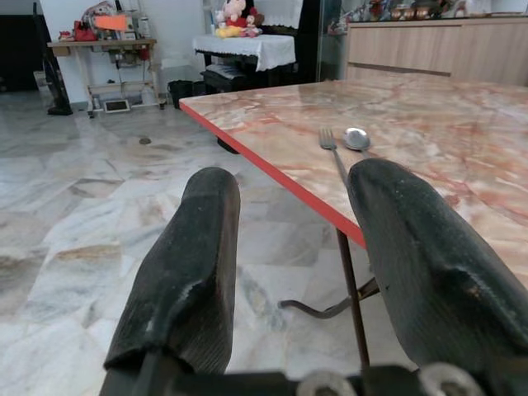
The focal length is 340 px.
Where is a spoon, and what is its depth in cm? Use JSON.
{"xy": [356, 138], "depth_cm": 48.2}
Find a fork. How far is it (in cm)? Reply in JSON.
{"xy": [327, 142], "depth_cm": 50.8}
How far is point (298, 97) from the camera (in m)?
0.82
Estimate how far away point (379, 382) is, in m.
0.06
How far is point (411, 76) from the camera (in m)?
1.09
